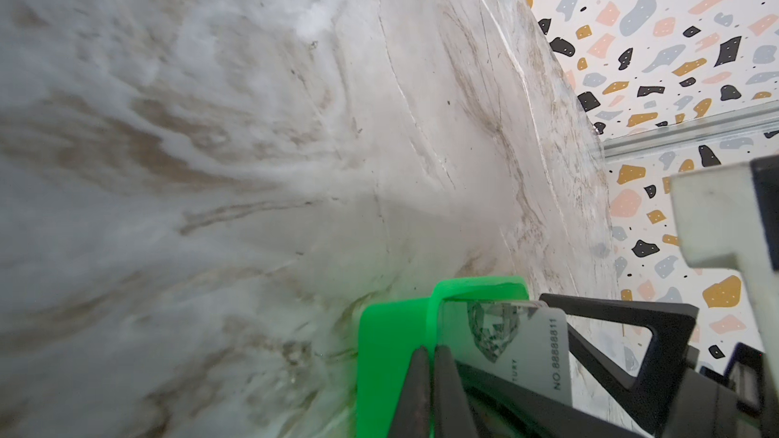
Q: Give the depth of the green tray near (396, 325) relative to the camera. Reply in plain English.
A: Its depth is about 10.9 cm.
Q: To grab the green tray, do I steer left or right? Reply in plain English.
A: Hmm, left.
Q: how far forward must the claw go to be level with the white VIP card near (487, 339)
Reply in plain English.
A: It's 1.4 cm.
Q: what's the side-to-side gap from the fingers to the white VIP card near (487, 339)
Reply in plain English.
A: Estimate: 2.0 cm right.
